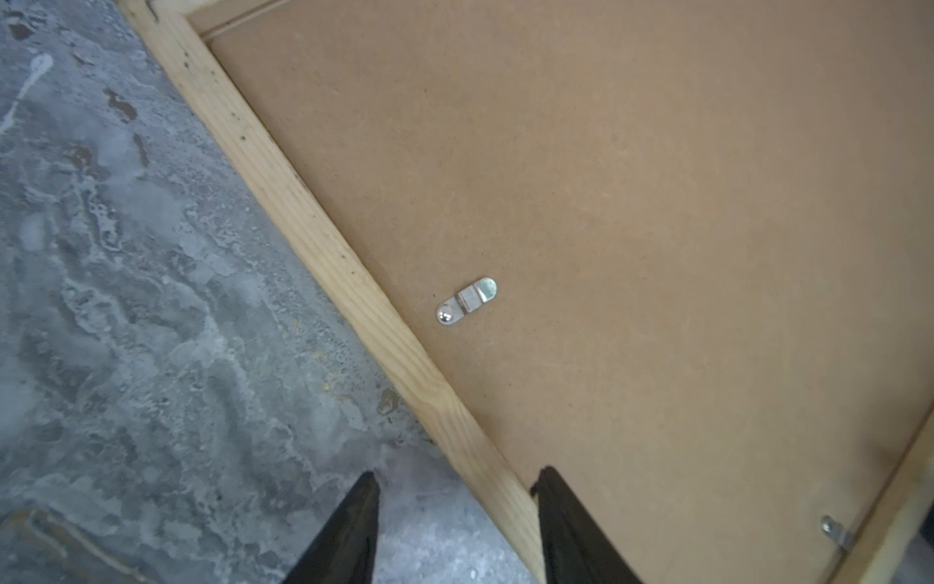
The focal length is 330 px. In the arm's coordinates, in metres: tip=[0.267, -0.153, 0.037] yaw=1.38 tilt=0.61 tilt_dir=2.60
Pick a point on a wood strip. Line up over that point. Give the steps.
Wood strip: pixel (167, 33)
Spot straight below the gripper: (436, 456)
Error right in the picture ≈ -0.088 m
Error up in the picture ≈ 0.131 m
Picture right, in the arm's axes = (cos(yaw), sin(yaw)) = (cos(1.38), sin(1.38)) = (0.190, 0.982)
Picture up, in the arm's axes = (-sin(yaw), cos(yaw)) = (-0.982, 0.190)
Move = error right × picture right + error up × picture up = -0.088 × (0.190, 0.982) + 0.131 × (-0.982, 0.190) = (-0.145, -0.062) m
New position = tip + move = (0.267, -0.153) + (-0.145, -0.062) = (0.122, -0.215) m
Length of the move = √((-0.145)² + (-0.062)²) = 0.158 m
Lined up before the move (within 0.02 m)? 0.158 ≥ 0.02, so no
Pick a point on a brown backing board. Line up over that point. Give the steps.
Brown backing board: pixel (673, 165)
Spot straight below the gripper: (436, 456)
Error right in the picture ≈ 0.112 m
Error up in the picture ≈ 0.116 m
Picture right, in the arm's axes = (cos(yaw), sin(yaw)) = (cos(1.38), sin(1.38)) = (0.190, 0.982)
Picture up, in the arm's axes = (-sin(yaw), cos(yaw)) = (-0.982, 0.190)
Move = error right × picture right + error up × picture up = 0.112 × (0.190, 0.982) + 0.116 × (-0.982, 0.190) = (-0.093, 0.132) m
New position = tip + move = (0.267, -0.153) + (-0.093, 0.132) = (0.174, -0.021) m
Length of the move = √((-0.093)² + 0.132²) = 0.161 m
Lined up before the move (within 0.02 m)? 0.161 ≥ 0.02, so no
